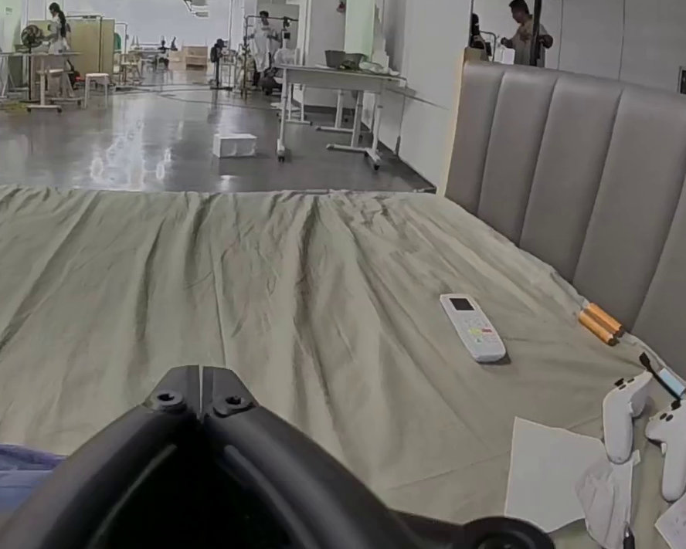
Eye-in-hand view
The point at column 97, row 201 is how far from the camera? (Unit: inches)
The depth is 31 inches.

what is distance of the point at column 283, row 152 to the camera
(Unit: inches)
It's 131 inches away.

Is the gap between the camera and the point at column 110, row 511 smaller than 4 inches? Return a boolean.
True

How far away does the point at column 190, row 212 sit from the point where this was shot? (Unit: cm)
It's 82 centimetres away.

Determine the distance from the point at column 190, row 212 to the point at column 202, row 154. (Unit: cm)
About 262 centimetres.

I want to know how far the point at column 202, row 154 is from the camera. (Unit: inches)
I'd estimate 125 inches.

